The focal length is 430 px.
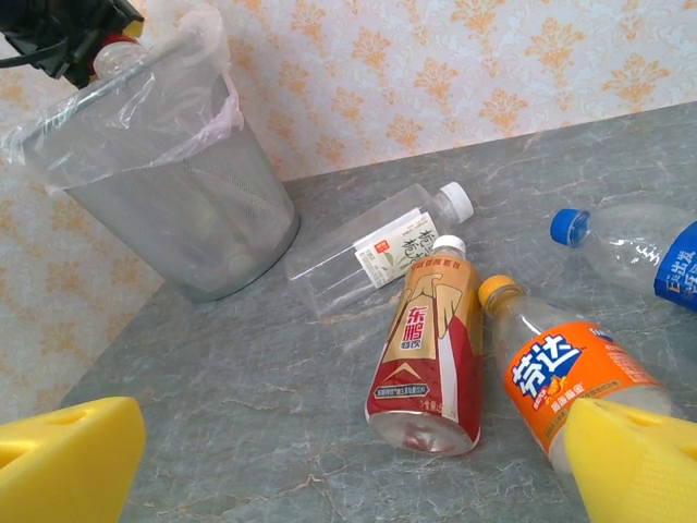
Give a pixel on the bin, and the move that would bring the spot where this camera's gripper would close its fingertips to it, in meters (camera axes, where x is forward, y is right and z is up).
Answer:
(164, 185), offset (0.375, -0.208, 0.115)

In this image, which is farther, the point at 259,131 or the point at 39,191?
the point at 259,131

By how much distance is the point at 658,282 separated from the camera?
272mm

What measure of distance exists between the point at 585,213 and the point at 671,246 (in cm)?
7.9

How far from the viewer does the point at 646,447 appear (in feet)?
0.228

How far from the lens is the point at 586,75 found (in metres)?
0.474

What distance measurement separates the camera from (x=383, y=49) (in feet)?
1.811

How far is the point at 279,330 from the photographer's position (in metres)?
0.470

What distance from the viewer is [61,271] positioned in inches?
25.59

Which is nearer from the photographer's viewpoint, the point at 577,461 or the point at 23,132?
the point at 577,461

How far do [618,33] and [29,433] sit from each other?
0.556 m

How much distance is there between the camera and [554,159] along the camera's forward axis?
476 mm

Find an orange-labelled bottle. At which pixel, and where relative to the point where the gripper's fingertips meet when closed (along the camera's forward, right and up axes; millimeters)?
(566, 381), offset (126, 111, -29)

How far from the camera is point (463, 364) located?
27.8 cm

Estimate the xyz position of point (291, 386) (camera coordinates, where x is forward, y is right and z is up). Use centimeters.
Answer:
(40.1, -5.8, -12.1)

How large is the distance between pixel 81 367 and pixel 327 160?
1.701 ft

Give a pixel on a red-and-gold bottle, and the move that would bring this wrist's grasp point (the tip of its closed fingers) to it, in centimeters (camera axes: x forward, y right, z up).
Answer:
(430, 349), offset (18.6, 5.1, -2.5)

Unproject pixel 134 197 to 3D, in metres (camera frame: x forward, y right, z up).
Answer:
(0.469, -0.242, 0.067)

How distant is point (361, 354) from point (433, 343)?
0.405ft

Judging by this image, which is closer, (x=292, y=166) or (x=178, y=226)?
(x=178, y=226)
